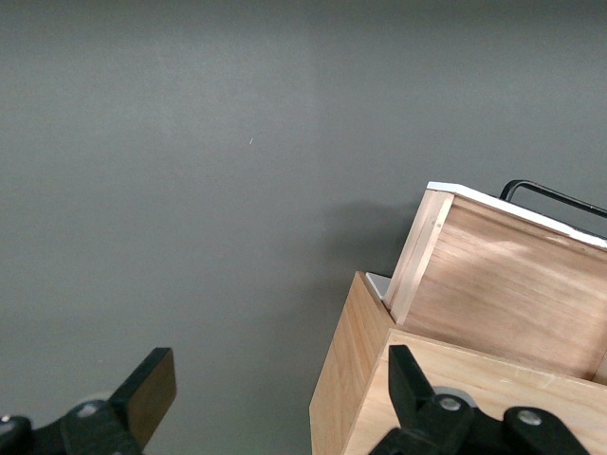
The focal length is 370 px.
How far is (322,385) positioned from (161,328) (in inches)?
10.85

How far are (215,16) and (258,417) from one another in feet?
2.077

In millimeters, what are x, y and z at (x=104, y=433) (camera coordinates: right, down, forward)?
(-52, 52, 94)

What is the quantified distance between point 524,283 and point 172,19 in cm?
58.4

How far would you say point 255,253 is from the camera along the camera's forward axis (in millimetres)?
571

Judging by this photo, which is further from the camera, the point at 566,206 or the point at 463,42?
the point at 566,206

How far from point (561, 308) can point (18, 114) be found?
2.585ft

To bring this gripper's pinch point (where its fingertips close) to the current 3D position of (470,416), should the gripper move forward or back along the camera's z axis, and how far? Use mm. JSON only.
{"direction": "back", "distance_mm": 65}

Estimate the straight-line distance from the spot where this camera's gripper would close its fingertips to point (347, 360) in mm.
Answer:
347

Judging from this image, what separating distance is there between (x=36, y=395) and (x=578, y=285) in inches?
33.04

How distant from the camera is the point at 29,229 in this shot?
553mm

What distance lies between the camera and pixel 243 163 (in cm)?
54.2

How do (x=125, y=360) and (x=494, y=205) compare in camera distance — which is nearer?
(x=494, y=205)

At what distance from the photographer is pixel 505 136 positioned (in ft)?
1.788

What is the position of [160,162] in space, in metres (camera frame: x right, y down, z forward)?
(-0.214, -0.101, 0.538)

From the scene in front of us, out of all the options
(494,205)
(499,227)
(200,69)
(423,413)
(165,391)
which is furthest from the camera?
(200,69)

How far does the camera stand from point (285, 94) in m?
0.523

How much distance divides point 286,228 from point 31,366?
1.577ft

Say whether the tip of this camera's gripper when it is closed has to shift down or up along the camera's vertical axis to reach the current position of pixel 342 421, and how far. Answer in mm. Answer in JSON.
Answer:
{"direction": "down", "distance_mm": 164}

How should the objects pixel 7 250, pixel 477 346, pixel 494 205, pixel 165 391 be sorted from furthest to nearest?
pixel 7 250
pixel 477 346
pixel 494 205
pixel 165 391

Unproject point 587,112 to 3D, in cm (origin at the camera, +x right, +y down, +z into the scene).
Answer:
(41.7, -17.7, 54.1)

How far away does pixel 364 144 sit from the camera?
54.1cm

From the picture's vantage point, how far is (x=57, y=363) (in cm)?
60.0

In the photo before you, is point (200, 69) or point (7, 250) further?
point (7, 250)

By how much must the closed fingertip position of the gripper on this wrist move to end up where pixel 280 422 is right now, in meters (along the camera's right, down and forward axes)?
(-0.035, 0.270, 0.473)

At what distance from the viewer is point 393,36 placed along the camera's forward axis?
51.1 centimetres

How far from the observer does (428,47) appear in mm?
516
